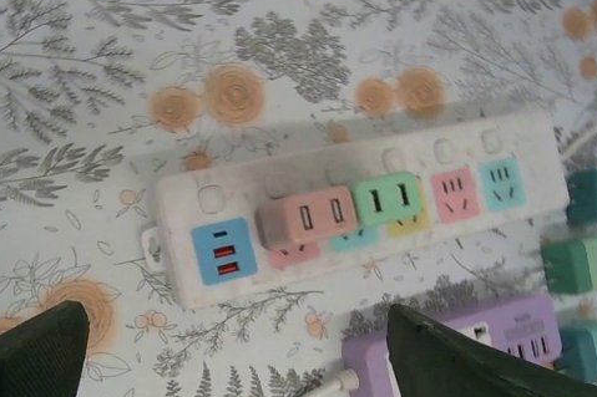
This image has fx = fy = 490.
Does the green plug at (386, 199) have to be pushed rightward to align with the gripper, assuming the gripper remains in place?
No.
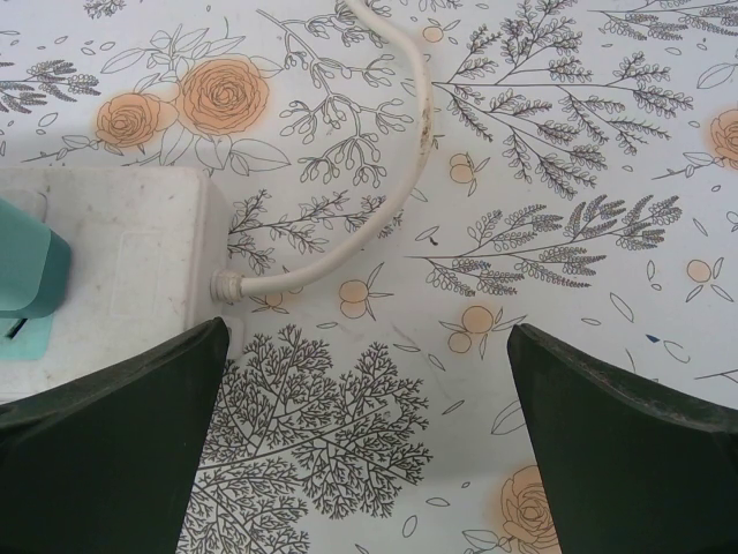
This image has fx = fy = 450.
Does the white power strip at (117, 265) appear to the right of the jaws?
No.
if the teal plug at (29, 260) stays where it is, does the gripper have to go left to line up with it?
Yes.
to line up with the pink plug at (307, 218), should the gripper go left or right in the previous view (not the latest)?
Right.
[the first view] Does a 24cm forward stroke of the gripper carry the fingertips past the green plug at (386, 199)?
Yes.
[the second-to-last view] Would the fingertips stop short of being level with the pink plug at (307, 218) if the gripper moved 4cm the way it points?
Yes.
